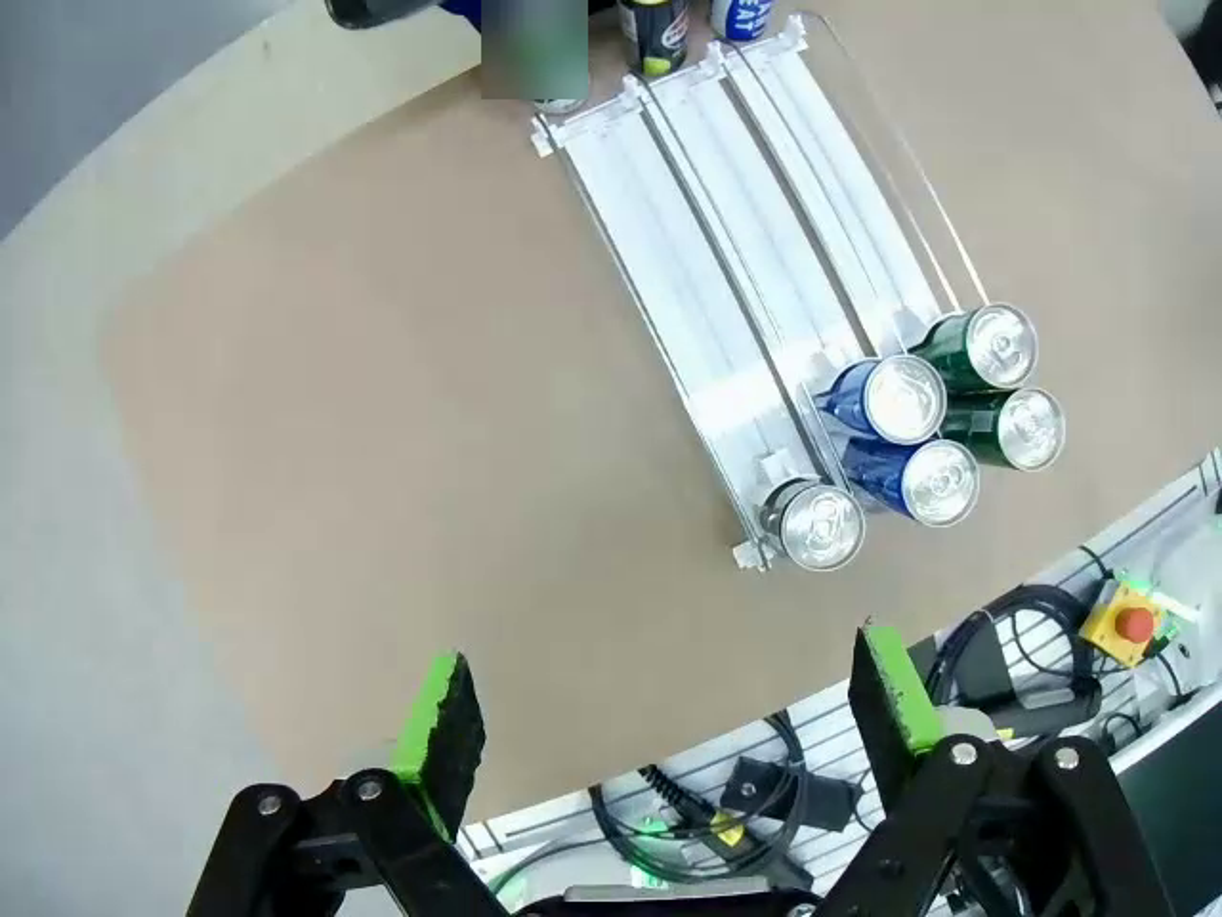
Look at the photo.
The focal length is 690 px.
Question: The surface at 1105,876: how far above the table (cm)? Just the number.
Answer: 46.9

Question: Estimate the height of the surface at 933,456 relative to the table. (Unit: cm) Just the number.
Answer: 14.4

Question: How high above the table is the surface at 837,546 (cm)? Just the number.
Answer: 12.7

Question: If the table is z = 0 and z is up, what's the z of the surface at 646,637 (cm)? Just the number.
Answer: 0.0

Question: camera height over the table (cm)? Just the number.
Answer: 53.0

